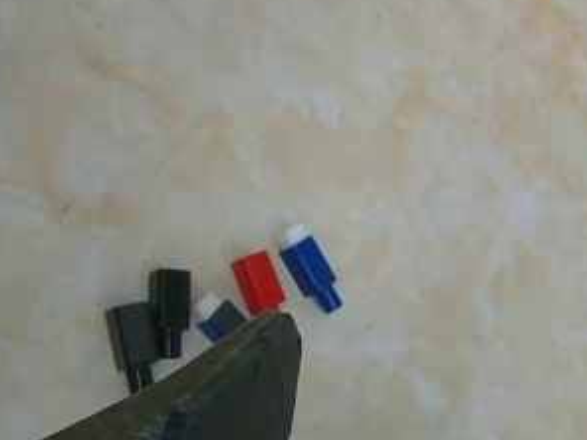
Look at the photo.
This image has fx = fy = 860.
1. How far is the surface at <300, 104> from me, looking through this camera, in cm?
40.4 cm
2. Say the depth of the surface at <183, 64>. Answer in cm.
38.0 cm
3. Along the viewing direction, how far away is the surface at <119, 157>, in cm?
35.6 cm
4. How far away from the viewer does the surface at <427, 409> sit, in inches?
15.6 in
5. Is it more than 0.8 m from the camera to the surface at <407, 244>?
no
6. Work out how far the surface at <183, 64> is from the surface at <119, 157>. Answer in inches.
2.1 in
